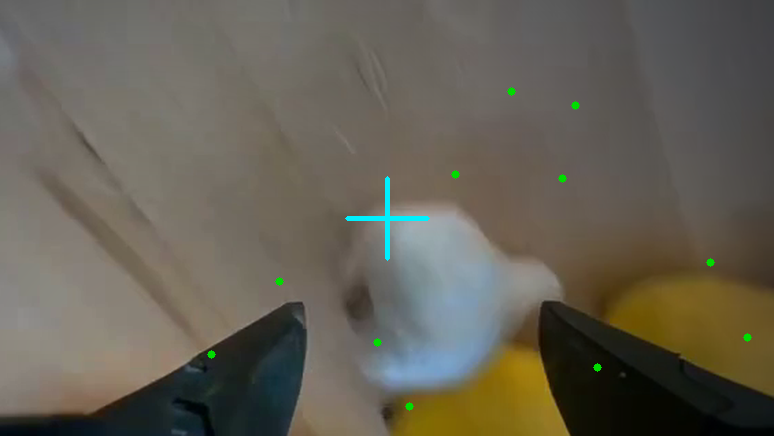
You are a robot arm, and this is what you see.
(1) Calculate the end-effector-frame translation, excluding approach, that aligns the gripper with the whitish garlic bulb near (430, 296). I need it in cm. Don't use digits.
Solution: zero centimetres to the left / one centimetre up
